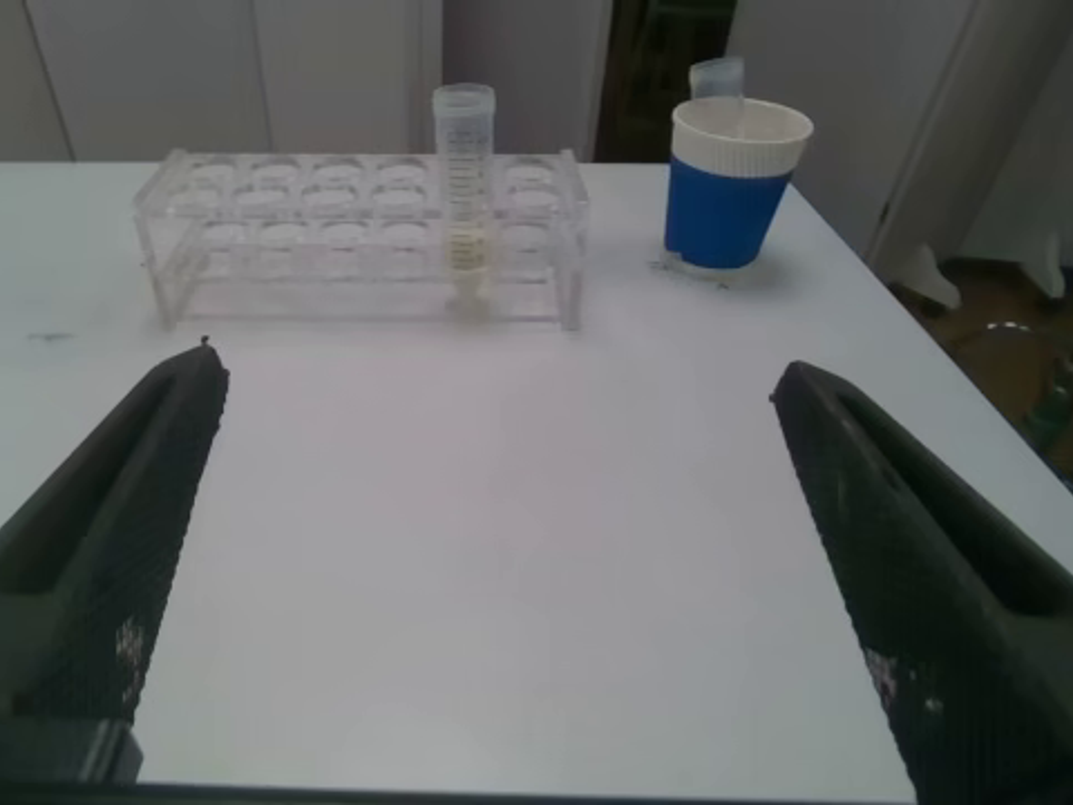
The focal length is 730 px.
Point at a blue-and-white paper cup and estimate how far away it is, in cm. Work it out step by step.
Location: (705, 242)
Edge pixels: (732, 272), (744, 98)
Apparent size = sqrt((744 - 732)**2 + (272 - 98)**2) = 174 px
Physical size ~ 10.4 cm
Depth = focal length * physical size / apparent size = 730 * 10.4 / 174 = 43.6 cm
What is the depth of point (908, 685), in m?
0.086
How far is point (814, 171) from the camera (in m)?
1.514
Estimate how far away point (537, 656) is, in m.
0.256
